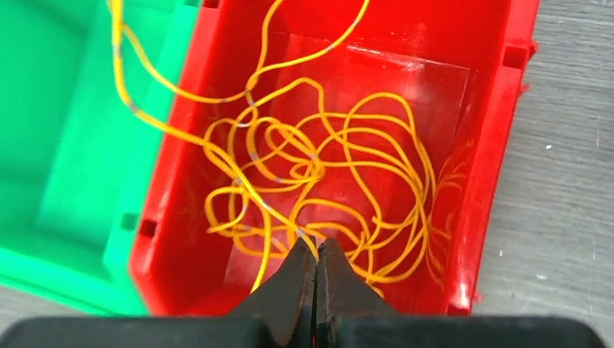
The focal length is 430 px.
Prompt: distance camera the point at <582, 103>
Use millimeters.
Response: 208

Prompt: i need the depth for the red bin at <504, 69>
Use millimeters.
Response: 143

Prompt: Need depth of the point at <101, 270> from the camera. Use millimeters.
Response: 209

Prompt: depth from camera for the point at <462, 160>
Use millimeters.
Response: 159

